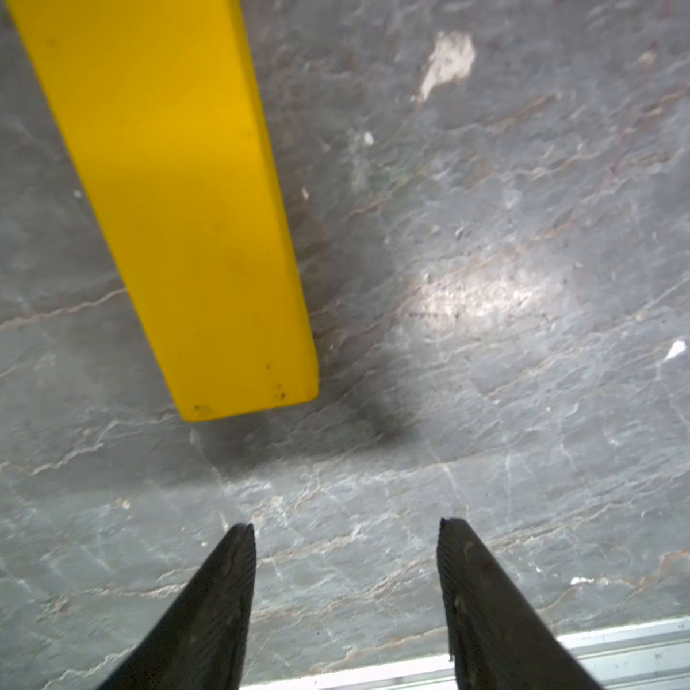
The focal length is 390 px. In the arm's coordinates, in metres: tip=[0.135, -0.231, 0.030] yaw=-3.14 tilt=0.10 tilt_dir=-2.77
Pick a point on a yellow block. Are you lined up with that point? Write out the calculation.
Yellow block: pixel (144, 68)
Where the gripper would land: (341, 485)
Gap right in the image: about -0.030 m
Gap up in the image: about 0.095 m
Image right, in the arm's axes = (cos(yaw), sin(yaw)) = (cos(-3.14), sin(-3.14)) = (-1.000, -0.002)
Image up, in the arm's axes = (-sin(yaw), cos(yaw)) = (0.002, -1.000)
Move = gap right * image right + gap up * image up = -0.030 * (-1.000, -0.002) + 0.095 * (0.002, -1.000) = (0.030, -0.095) m
Target = tip + move = (0.135, -0.231) + (0.030, -0.095) = (0.165, -0.326) m
Distance to move = sqrt(0.030^2 + (-0.095)^2) = 0.100 m
Lined up (within 0.02 m)? 0.100 >= 0.02, so no
